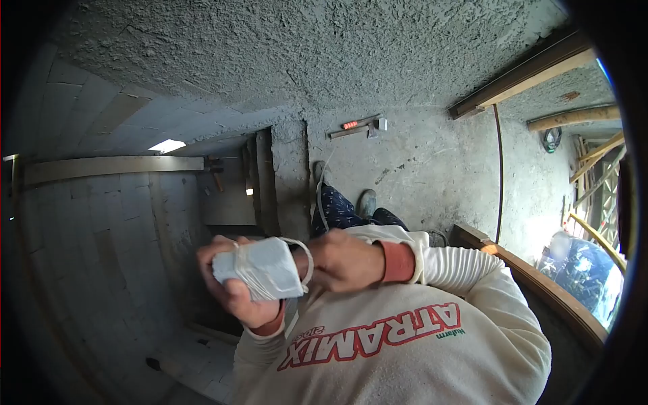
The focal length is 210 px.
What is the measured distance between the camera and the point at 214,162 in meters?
2.32

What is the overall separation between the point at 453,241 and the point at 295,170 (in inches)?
46.16

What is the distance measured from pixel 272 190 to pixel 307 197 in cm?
30.2

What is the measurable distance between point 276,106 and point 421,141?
978 millimetres

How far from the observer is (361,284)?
26.1 cm

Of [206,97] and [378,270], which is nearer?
[378,270]

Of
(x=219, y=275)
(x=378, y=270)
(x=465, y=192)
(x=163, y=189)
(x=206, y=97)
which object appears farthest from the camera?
(x=163, y=189)

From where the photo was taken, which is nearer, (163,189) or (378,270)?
(378,270)

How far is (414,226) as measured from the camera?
134.2cm

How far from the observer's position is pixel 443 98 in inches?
38.46

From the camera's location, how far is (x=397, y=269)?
0.853 feet

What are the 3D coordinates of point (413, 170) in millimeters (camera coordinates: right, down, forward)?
(650, -255, 1282)

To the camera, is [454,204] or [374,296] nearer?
[374,296]

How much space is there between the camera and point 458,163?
1.21 metres

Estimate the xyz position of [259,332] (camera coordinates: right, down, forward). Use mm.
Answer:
(-89, 191, 271)

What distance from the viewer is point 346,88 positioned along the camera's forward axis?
3.132 feet

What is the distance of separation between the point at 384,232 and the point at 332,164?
3.133 ft

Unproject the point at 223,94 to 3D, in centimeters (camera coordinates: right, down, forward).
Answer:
(-46.1, -56.2, 83.4)

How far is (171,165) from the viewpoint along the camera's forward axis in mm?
1661

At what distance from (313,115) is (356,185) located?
0.56 metres

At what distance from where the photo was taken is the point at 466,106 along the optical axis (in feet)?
3.11

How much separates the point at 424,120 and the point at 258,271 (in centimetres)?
147.0

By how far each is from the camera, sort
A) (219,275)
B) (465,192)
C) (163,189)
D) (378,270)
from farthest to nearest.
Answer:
(163,189), (465,192), (378,270), (219,275)
